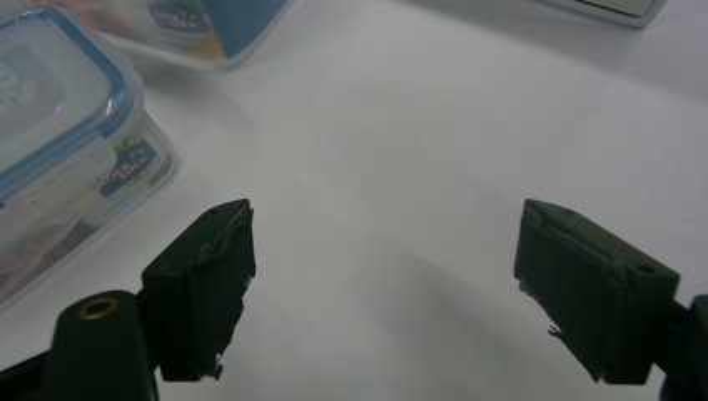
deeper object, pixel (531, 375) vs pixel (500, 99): Pixel (500, 99)
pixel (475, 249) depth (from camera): 14 cm
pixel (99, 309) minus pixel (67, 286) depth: -9 cm
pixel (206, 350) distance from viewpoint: 7 cm
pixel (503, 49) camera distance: 19 cm
